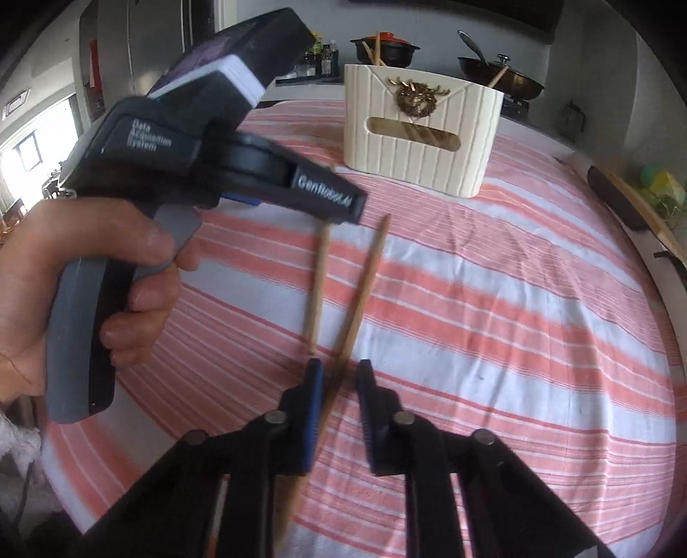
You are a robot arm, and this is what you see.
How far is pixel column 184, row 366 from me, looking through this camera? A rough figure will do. about 5 in
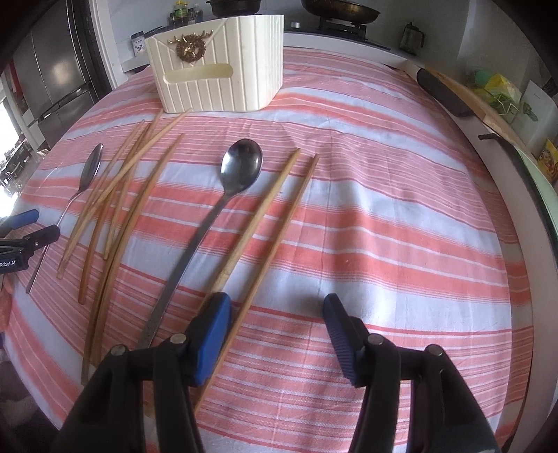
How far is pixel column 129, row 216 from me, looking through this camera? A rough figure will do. about 6 in
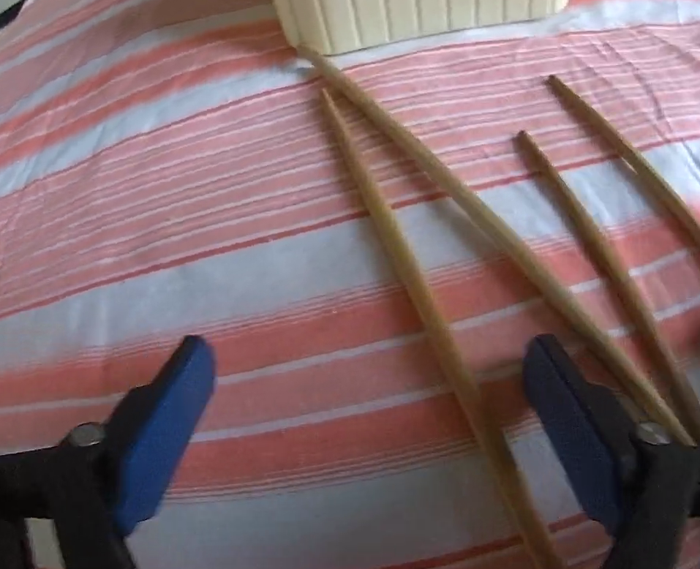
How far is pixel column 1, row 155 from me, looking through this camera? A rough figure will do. about 9 in
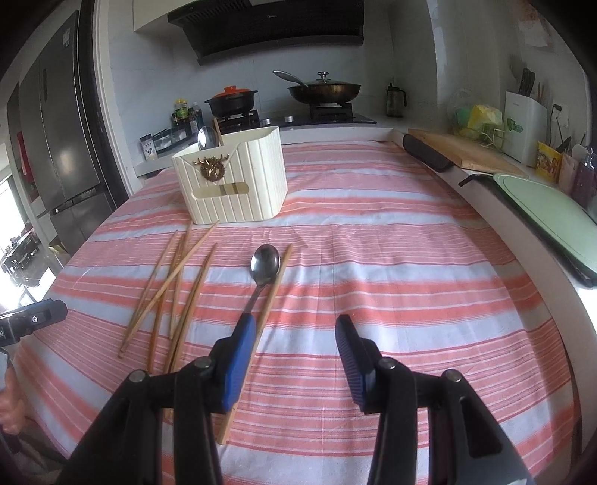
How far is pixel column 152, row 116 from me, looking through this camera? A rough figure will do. about 31 in
